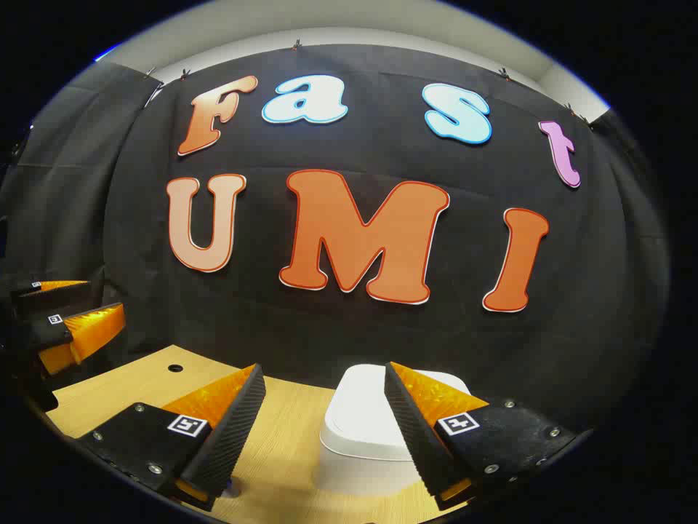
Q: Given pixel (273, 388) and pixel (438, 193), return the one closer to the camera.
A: pixel (438, 193)
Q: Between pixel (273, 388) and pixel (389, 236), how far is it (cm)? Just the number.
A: 59.2
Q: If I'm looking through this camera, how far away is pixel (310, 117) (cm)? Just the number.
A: 44.7
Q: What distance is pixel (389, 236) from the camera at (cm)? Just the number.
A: 48.1
